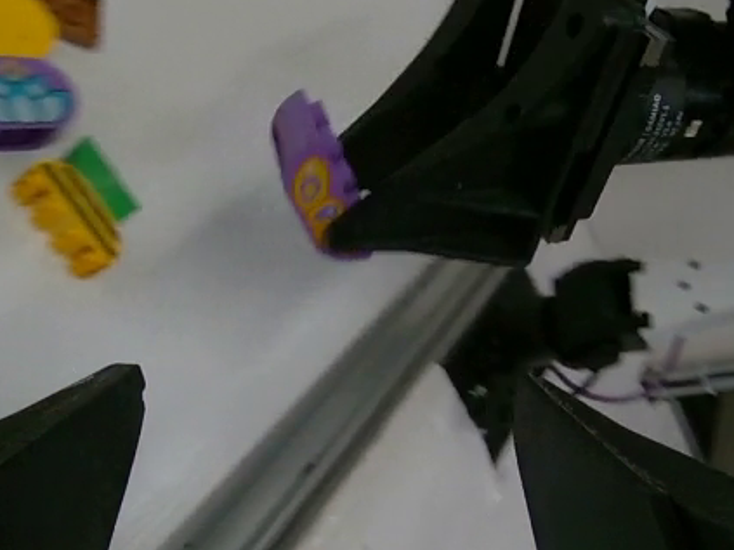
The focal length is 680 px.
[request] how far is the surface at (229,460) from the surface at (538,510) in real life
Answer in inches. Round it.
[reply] 13 in
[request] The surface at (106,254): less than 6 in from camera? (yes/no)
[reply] no
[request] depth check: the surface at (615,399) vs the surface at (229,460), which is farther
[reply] the surface at (615,399)
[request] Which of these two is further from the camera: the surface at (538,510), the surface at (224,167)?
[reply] the surface at (224,167)
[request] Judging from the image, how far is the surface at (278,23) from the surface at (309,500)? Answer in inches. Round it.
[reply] 15 in
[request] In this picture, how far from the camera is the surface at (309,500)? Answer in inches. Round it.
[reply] 18 in
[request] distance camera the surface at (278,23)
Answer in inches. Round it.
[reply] 22 in
